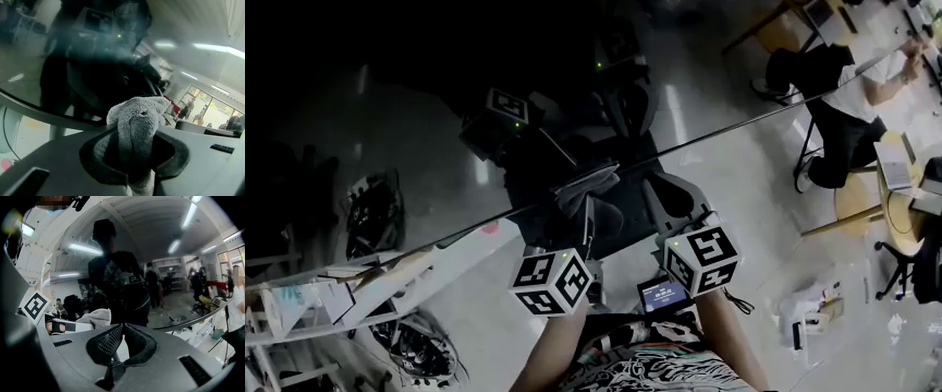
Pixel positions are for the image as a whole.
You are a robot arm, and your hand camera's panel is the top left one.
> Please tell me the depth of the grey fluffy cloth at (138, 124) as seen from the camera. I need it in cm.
Close to 8.1cm.
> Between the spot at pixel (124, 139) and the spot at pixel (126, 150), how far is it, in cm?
Roughly 1.6cm in a straight line.
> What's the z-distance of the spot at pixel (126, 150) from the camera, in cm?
The spot at pixel (126, 150) sits about 9.3cm away.
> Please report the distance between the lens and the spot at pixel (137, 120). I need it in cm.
About 8.3cm from the camera.
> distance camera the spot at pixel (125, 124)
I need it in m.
Estimated at 0.085m.
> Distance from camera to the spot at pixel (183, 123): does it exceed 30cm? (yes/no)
no
